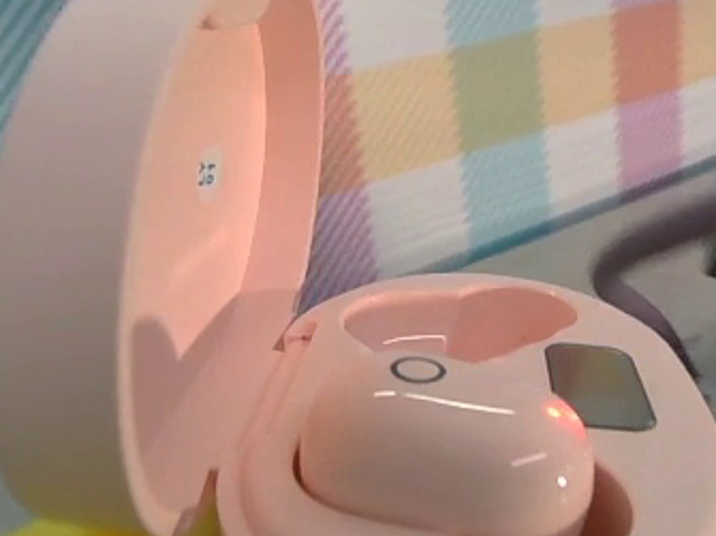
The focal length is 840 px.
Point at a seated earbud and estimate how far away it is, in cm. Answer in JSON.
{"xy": [430, 443], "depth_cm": 5.6}
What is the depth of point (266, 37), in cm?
8.4
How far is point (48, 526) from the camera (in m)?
0.07
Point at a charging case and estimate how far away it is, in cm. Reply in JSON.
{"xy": [197, 404], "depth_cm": 7.6}
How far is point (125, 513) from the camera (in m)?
0.06
